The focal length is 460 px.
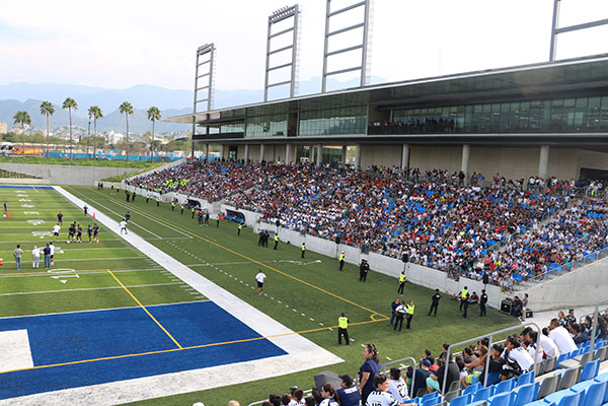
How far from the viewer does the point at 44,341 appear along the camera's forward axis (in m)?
14.4

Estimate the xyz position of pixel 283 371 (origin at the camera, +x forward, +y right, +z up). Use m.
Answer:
(13.28, -0.61, -4.91)

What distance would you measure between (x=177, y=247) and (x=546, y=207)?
24298mm

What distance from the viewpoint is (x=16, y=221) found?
123ft

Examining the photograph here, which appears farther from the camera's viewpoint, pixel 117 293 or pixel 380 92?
pixel 380 92

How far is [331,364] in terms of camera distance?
13.9m

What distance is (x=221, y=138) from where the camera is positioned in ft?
243

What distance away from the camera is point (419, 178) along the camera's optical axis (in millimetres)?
40469

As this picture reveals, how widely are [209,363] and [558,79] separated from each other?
2786 cm

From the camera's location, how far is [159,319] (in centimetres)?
1722

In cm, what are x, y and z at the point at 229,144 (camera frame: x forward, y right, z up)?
(7788, -1272, 995)

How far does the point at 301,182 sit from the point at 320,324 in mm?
31486

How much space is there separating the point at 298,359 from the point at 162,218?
1331 inches

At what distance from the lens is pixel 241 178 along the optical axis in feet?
188

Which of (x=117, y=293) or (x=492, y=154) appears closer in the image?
(x=117, y=293)

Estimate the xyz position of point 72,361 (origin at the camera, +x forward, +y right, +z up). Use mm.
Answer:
(13039, -6621, -4535)

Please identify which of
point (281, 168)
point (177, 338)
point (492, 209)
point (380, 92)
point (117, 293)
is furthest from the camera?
point (281, 168)

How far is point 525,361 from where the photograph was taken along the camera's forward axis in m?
8.90

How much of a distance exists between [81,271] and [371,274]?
16.0 metres

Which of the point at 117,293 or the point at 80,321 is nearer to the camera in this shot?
the point at 80,321

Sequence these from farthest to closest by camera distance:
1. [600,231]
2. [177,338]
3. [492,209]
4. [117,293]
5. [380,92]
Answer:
[380,92]
[492,209]
[600,231]
[117,293]
[177,338]

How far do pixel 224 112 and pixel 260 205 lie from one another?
80.6 ft

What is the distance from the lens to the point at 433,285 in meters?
24.9
